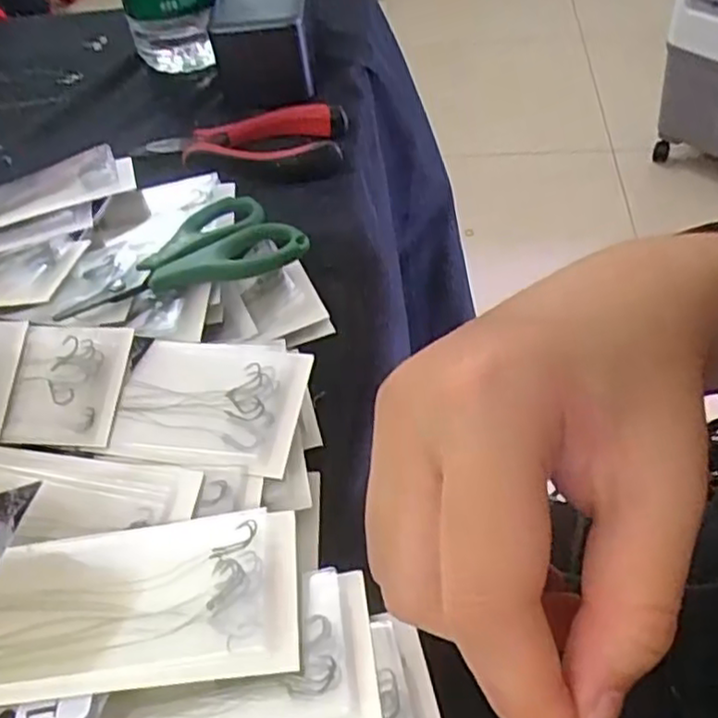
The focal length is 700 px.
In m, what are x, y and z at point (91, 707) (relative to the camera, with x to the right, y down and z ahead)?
(-0.068, 0.089, 0.178)

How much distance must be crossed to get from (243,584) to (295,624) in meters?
0.02

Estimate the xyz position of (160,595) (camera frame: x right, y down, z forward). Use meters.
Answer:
(-0.055, 0.066, 0.194)

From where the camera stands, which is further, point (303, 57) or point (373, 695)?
point (303, 57)

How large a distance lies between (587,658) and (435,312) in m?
0.49

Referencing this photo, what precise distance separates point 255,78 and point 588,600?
1.160 ft

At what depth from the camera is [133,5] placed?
42.0 cm

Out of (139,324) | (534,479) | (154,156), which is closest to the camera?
(534,479)

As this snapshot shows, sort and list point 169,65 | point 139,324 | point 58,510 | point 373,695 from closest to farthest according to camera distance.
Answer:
point 373,695 < point 58,510 < point 139,324 < point 169,65

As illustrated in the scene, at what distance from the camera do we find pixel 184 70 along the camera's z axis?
45.1 centimetres

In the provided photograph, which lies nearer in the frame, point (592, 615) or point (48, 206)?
point (592, 615)

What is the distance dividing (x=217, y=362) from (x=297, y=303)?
45mm

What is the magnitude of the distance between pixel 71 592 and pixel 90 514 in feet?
0.09

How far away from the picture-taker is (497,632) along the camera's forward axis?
0.14 meters

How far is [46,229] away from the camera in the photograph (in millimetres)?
313

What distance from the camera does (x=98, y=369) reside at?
0.25m

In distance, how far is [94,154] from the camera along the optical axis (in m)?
0.34

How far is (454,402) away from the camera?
151mm

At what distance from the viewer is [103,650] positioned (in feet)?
0.61

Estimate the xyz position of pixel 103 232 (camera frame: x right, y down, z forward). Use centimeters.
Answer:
(-12.1, -6.0, 32.9)

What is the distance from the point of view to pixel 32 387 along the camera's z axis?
0.24 metres

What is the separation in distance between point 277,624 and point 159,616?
3.2cm

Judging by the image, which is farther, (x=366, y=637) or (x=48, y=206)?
(x=48, y=206)
